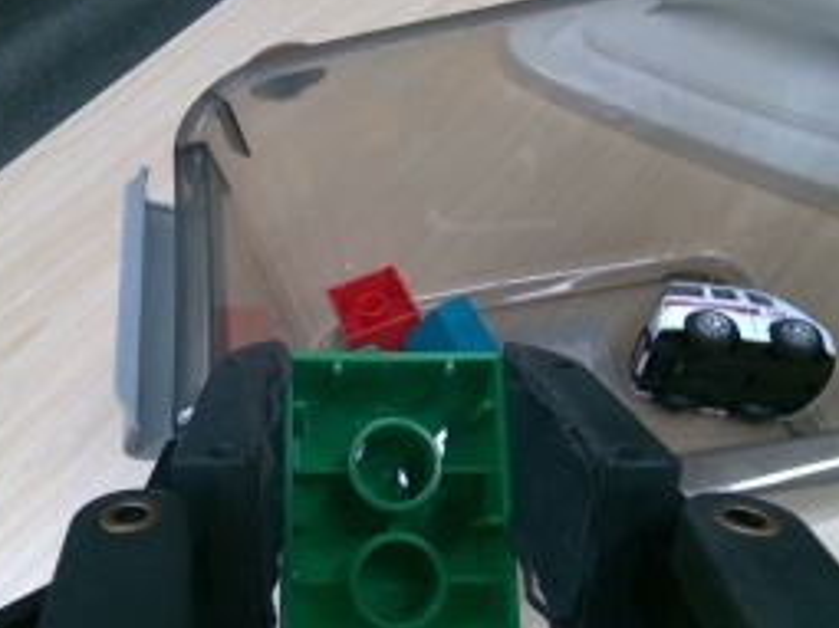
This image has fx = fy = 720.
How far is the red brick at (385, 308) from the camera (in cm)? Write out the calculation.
Real size ~ 3.2 cm
Opposite edges: (340, 327), (410, 299)
Size in the image = sqrt((410 - 340)**2 + (327 - 299)**2) = 75 px
Depth = focal length * real size / size in the image = 720 * 3.2 / 75 = 30.7 cm
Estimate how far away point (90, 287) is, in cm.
36.6
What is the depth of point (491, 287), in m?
0.326
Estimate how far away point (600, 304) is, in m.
0.313
